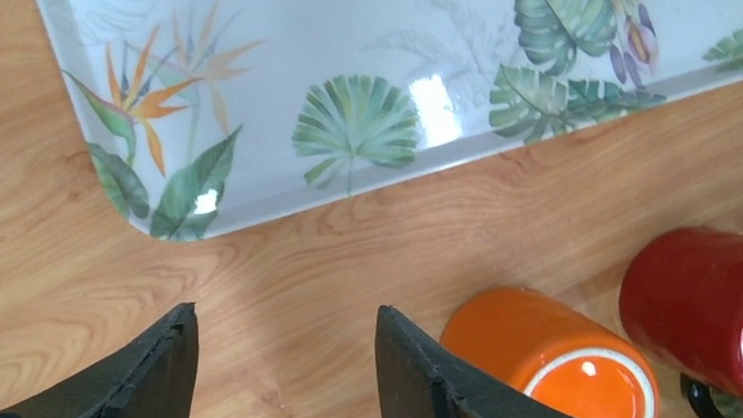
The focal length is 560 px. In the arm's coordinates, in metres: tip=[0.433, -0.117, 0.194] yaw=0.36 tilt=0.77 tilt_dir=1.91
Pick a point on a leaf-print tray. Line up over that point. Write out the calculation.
Leaf-print tray: pixel (297, 71)
Where the gripper would land: (276, 243)
Error right in the image: about 0.010 m
Error up in the image: about 0.098 m
Image right, in the arm's axes = (cos(yaw), sin(yaw)) = (cos(0.36), sin(0.36)) = (0.936, 0.352)
Image up, in the arm's axes = (-sin(yaw), cos(yaw)) = (-0.352, 0.936)
Move = error right * image right + error up * image up = 0.010 * (0.936, 0.352) + 0.098 * (-0.352, 0.936) = (-0.025, 0.095) m
Goal = tip + move = (0.433, -0.117) + (-0.025, 0.095) = (0.408, -0.022) m
Length of the move = sqrt((-0.025)^2 + 0.095^2) = 0.098 m
Lined up to begin with (within 0.02 m)? 0.098 >= 0.02, so no
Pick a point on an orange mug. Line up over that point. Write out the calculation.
Orange mug: pixel (516, 334)
Where the gripper would land: (276, 243)
Error right in the image: about 0.123 m
Error up in the image: about -0.039 m
Image right, in the arm's axes = (cos(yaw), sin(yaw)) = (cos(0.36), sin(0.36)) = (0.936, 0.352)
Image up, in the arm's axes = (-sin(yaw), cos(yaw)) = (-0.352, 0.936)
Move = error right * image right + error up * image up = 0.123 * (0.936, 0.352) + (-0.039) * (-0.352, 0.936) = (0.129, 0.007) m
Goal = tip + move = (0.433, -0.117) + (0.129, 0.007) = (0.562, -0.110) m
Length of the move = sqrt(0.129^2 + 0.007^2) = 0.129 m
Lined up to begin with (within 0.02 m)? 0.129 >= 0.02, so no
